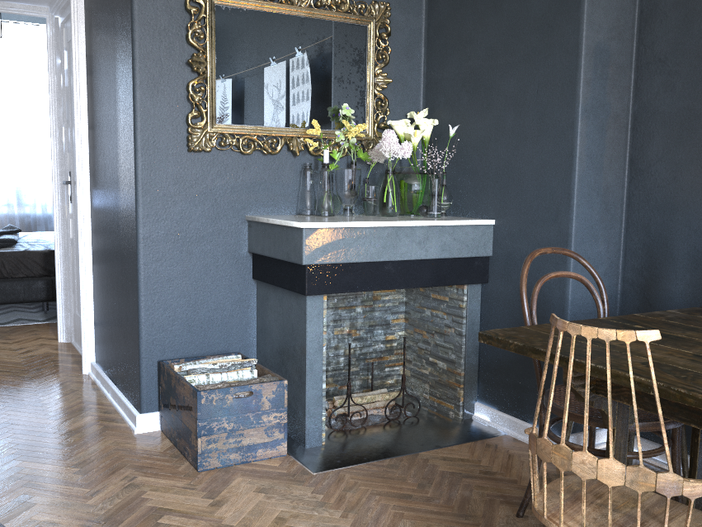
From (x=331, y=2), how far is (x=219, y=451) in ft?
6.98

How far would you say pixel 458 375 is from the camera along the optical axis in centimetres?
352

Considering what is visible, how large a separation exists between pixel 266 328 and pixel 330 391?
0.55 meters

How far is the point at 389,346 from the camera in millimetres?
3886

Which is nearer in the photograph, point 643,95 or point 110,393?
point 643,95

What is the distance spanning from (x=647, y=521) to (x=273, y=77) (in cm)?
252

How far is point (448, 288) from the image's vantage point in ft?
11.7

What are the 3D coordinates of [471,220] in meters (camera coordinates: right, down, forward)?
(0.55, -0.19, 3.34)

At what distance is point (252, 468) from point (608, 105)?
2066 millimetres

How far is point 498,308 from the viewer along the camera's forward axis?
341 cm

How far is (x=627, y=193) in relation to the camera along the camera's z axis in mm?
3115

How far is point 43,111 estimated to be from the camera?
8159 mm

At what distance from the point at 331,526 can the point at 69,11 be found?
11.7ft

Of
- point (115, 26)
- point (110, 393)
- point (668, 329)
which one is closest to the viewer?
point (668, 329)

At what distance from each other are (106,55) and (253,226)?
115 centimetres

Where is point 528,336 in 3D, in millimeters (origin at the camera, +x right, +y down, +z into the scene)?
(485, 200, 1993)

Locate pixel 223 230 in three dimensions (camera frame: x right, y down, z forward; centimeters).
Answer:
(-59, -15, 341)

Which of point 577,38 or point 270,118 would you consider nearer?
point 577,38

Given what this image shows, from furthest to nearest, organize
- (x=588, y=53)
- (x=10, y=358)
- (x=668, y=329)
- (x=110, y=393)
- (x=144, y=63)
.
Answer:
(x=10, y=358), (x=110, y=393), (x=144, y=63), (x=588, y=53), (x=668, y=329)

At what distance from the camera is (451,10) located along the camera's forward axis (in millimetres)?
3634

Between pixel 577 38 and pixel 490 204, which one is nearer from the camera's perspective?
pixel 577 38

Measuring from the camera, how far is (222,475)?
9.27 ft

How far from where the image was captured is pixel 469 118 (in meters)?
3.54
